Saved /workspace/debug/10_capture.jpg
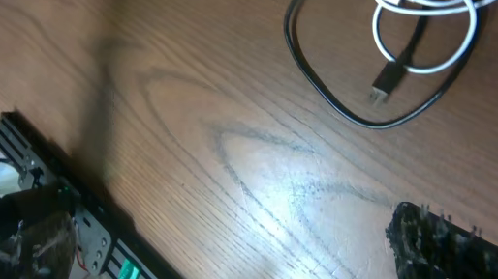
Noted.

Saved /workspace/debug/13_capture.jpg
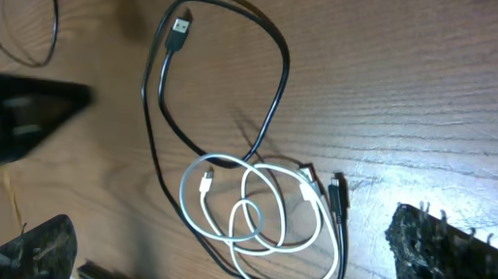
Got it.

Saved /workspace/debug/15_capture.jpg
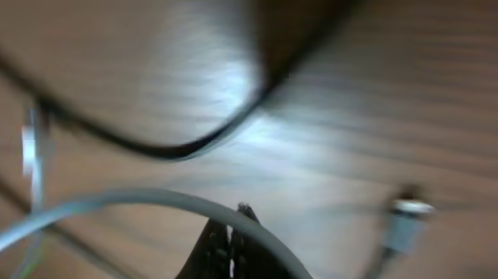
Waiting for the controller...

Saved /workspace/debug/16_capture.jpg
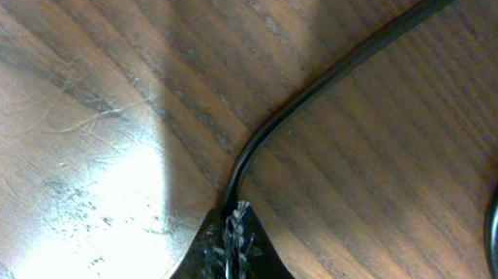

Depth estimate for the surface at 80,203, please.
0.093 meters
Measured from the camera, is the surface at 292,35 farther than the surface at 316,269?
nope
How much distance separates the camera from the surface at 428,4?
0.079 meters
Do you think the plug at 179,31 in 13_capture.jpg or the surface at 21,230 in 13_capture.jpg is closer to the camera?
the plug at 179,31 in 13_capture.jpg
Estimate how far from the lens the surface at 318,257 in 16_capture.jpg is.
0.103 meters
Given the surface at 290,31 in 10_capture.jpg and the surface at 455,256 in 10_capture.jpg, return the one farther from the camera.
the surface at 290,31 in 10_capture.jpg
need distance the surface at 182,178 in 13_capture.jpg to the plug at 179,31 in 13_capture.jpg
0.156 meters
